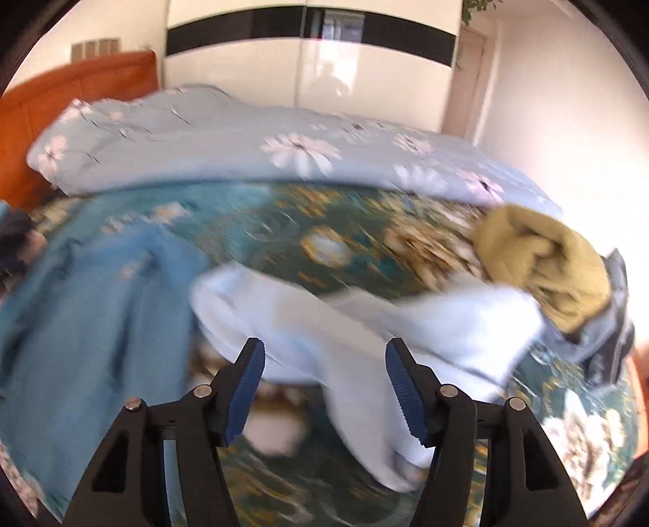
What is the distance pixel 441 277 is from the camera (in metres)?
0.31

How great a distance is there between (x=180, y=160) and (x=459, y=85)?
3420mm

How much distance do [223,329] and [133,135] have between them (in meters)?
0.93

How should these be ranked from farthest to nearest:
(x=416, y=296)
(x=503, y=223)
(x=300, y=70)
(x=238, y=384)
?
1. (x=300, y=70)
2. (x=503, y=223)
3. (x=416, y=296)
4. (x=238, y=384)

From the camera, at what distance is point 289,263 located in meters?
0.32

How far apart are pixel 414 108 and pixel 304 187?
1469 millimetres

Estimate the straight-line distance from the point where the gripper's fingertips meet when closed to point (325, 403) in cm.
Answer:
9.9

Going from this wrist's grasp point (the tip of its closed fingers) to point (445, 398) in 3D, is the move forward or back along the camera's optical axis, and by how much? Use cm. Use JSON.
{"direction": "back", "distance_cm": 6.1}

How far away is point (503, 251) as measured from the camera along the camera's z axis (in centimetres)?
31.8

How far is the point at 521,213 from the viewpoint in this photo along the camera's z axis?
0.30m

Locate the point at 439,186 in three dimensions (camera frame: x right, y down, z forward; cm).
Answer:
(26.2, -20.7, 48.6)

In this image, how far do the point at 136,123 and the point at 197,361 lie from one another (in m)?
1.03

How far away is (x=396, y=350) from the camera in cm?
9.8

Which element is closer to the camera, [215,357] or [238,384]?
[238,384]

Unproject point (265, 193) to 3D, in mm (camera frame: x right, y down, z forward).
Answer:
(-108, -160, 441)

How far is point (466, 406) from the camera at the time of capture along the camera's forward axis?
6.2cm

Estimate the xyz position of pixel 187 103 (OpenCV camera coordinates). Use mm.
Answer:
(-629, -815, 815)

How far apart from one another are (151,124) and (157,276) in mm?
886

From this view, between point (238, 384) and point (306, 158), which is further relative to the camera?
point (306, 158)

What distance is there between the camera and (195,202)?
419 mm

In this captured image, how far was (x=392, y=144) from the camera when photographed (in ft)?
1.77

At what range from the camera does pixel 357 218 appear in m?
0.40

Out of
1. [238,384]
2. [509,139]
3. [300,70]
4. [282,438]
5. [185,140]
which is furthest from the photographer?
[509,139]

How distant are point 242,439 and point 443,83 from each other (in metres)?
1.98

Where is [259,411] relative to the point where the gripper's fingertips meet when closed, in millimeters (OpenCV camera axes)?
(-55, 78, 57)

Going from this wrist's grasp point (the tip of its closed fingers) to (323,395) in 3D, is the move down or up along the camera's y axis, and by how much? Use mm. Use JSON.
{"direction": "down", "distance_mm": 67}
